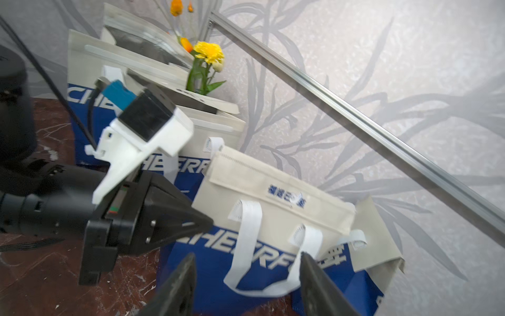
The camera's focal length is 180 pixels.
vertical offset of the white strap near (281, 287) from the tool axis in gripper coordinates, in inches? down by 6.6in
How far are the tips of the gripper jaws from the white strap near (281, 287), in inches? 7.5in
